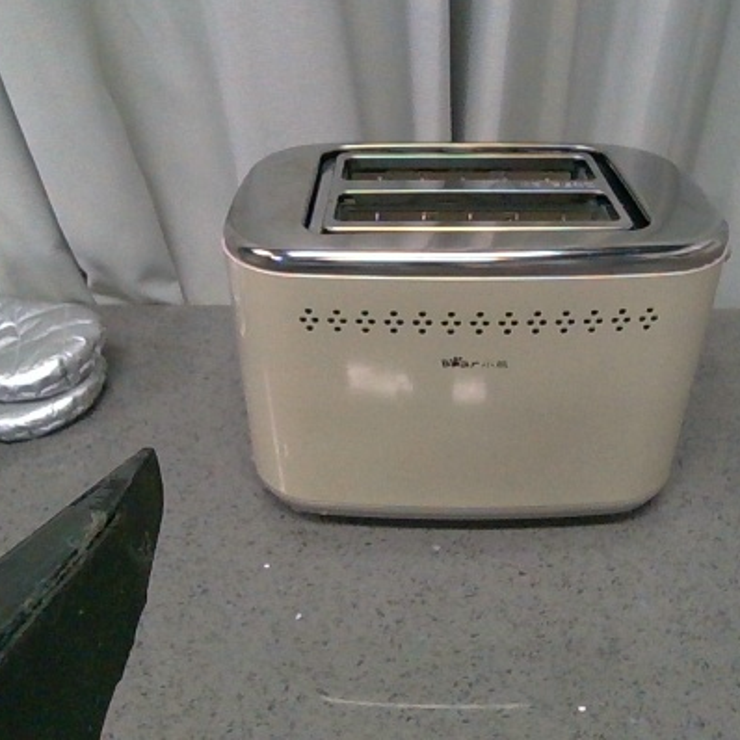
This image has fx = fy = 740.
The true width of the toaster is 23.1 centimetres.
